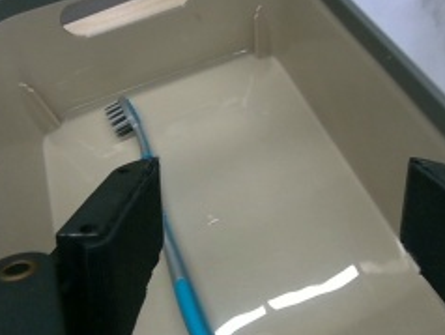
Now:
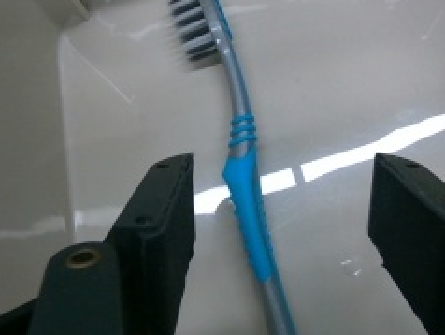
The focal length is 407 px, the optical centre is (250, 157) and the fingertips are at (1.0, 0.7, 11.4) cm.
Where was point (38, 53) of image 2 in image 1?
[32, 145]
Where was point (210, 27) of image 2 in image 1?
[127, 117]
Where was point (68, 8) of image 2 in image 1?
[49, 122]
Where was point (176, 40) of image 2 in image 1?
[110, 128]
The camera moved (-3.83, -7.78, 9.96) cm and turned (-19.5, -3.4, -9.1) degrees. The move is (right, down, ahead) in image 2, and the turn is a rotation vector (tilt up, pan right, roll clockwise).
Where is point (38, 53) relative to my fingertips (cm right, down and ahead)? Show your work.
In image 1: (32, 145)
Lens distortion: small
Without the rotation = (32, 145) rotated by (19.5, 3.4, 9.1) degrees = (61, -33)
Parallax in y = -33 - 53 = -86 px
Pixels from centre = -33 - 157 = -190 px
Depth = (focal length * move down - pixels from centre * move ahead) / parallax = (407 * (-7.78) - (-190) * 9.96) / (-86) = (-3166.46 - (-1892.4)) / (-86) = -1274.06 / (-86) = 14.8 cm
Right of the camera = (x - centre x) * depth / focal length = (38 - 250) * 14.8 / 407 = -7.7 cm
Down from the camera = (y - centre y) * depth / focal length = (53 - 157) * 14.8 / 407 = -3.8 cm
Offset = (right, down, depth) - fingertips = (-7.7, -3.8, 14.8) - (1.0, 0.7, 11.4) = (-8.7, -4.5, 3.4) cm
Is that point where the fingertips would close? no
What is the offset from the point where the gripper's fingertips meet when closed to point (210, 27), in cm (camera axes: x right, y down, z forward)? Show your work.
In image 1: (127, 117)
Lens distortion: small
Without the rotation = (127, 117) rotated by (19.5, 3.4, 9.1) degrees = (162, -51)
Parallax in y = -51 - 27 = -78 px
Pixels from centre = -51 - 157 = -208 px
Depth = (focal length * move down - pixels from centre * move ahead) / parallax = (407 * (-7.78) - (-208) * 9.96) / (-78) = (-3166.46 - (-2071.68)) / (-78) = -1094.78 / (-78) = 14.0 cm
Right of the camera = (x - centre x) * depth / focal length = (210 - 250) * 14.0 / 407 = -1.4 cm
Down from the camera = (y - centre y) * depth / focal length = (27 - 157) * 14.0 / 407 = -4.5 cm
Offset = (right, down, depth) - fingertips = (-1.4, -4.5, 14.0) - (1.0, 0.7, 11.4) = (-2.4, -5.2, 2.6) cm
Is that point where the fingertips would close? no
